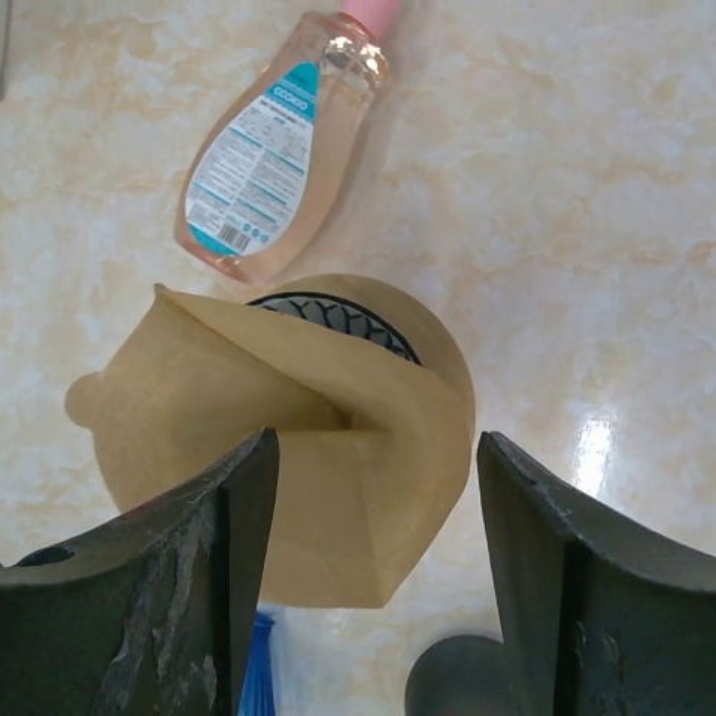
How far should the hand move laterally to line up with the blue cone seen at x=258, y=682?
Estimate: 8.3 centimeters to the left.

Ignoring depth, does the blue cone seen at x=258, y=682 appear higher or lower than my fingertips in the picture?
The blue cone seen at x=258, y=682 is lower in the picture.

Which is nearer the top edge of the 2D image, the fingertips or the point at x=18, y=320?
The point at x=18, y=320 is nearer the top of the 2D image than the fingertips.

